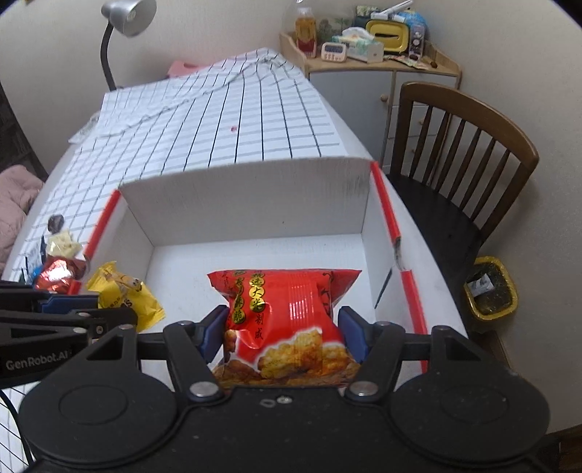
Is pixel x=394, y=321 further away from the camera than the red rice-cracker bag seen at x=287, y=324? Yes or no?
yes

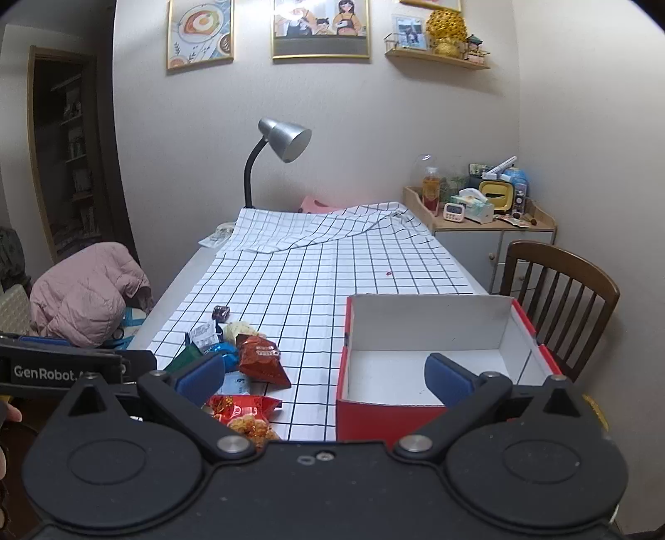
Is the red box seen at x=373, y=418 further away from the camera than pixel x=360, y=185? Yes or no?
no

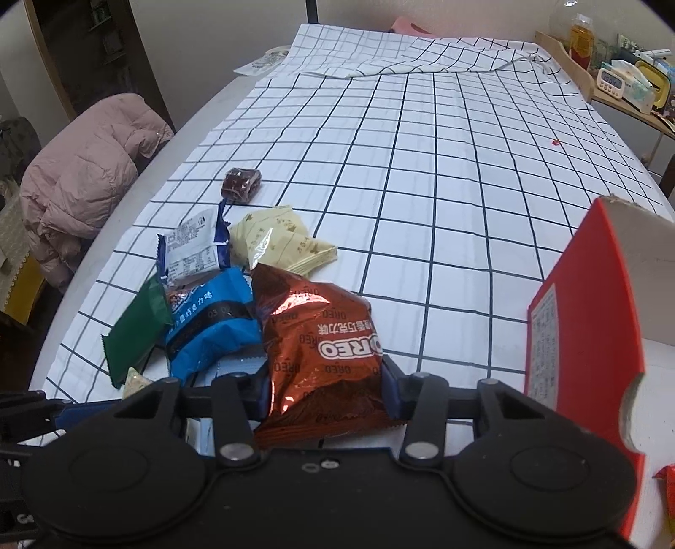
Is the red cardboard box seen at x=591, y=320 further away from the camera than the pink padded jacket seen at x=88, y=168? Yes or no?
no

